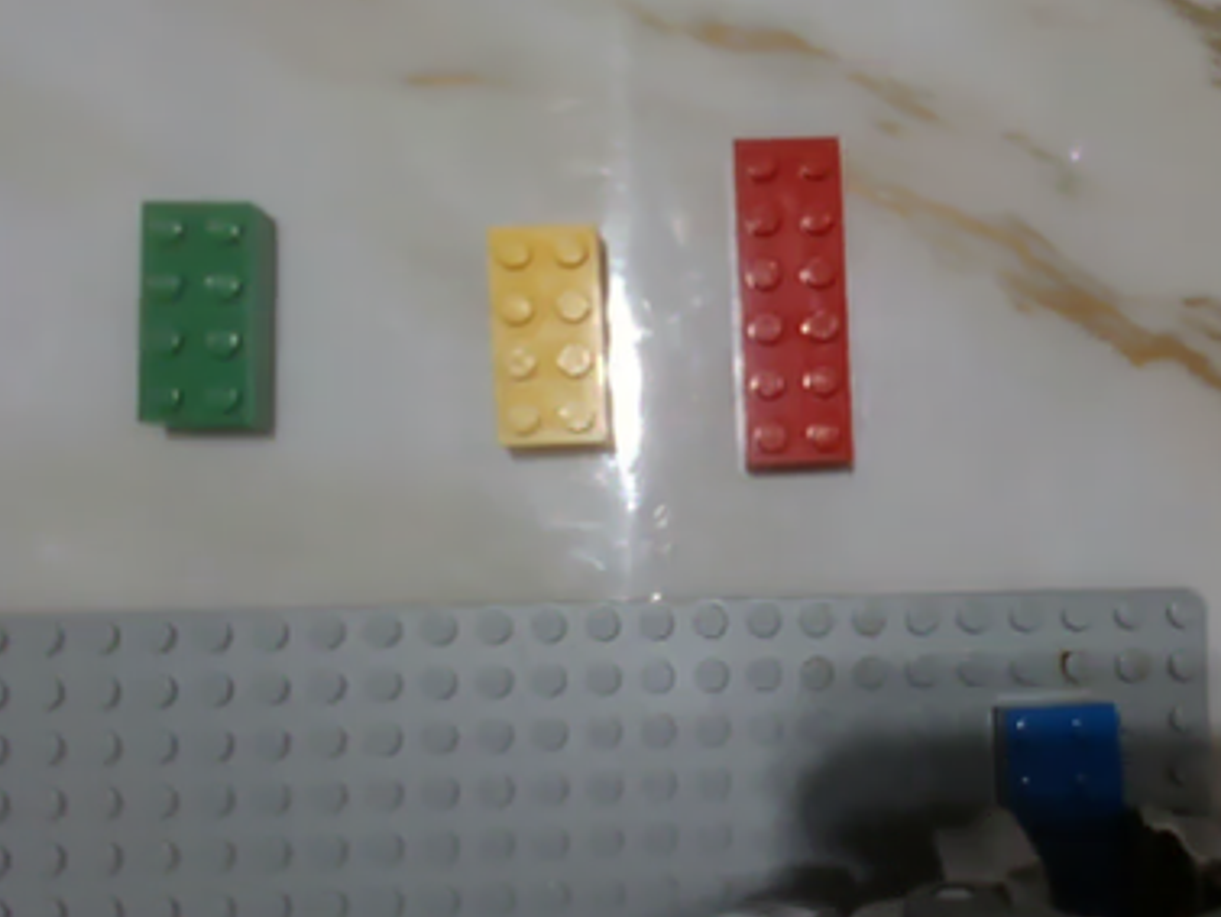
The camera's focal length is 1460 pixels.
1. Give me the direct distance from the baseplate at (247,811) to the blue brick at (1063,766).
0.117 m
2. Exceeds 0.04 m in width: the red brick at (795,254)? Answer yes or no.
no
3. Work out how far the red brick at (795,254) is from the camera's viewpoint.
0.219 m
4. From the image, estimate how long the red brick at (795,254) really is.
0.048 m
